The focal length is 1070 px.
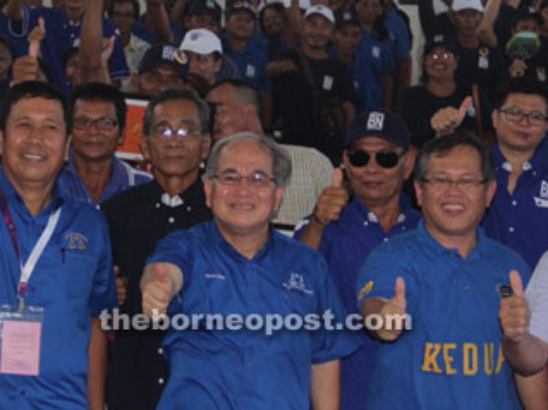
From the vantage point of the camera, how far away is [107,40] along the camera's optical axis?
20.9 ft

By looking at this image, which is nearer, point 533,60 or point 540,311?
point 540,311

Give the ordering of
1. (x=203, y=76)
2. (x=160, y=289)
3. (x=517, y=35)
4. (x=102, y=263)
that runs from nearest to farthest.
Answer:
(x=160, y=289) < (x=102, y=263) < (x=203, y=76) < (x=517, y=35)

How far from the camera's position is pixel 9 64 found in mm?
6524

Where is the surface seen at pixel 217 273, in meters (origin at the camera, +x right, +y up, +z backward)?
(-0.15, -0.19, -2.92)

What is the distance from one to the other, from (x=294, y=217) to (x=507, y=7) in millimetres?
5732

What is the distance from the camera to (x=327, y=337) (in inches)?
118

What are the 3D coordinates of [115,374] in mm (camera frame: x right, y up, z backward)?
(-515, -555, -3502)

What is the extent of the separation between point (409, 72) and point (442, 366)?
678 centimetres

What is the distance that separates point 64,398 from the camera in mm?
3008

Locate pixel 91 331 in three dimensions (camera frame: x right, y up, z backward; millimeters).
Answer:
(-550, -384, -3251)

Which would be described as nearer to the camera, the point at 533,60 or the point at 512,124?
the point at 512,124

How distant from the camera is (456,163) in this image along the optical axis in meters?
3.13

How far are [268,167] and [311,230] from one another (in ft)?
1.92

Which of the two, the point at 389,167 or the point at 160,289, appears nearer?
the point at 160,289

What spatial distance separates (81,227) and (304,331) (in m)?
0.73

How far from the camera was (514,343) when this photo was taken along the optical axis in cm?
290

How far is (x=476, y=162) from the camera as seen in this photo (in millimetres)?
3140

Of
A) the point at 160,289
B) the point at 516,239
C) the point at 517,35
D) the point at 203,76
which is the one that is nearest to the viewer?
the point at 160,289

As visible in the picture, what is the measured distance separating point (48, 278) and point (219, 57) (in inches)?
129

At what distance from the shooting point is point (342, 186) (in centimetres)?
361

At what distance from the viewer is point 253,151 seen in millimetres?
2965

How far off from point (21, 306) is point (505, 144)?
2190mm
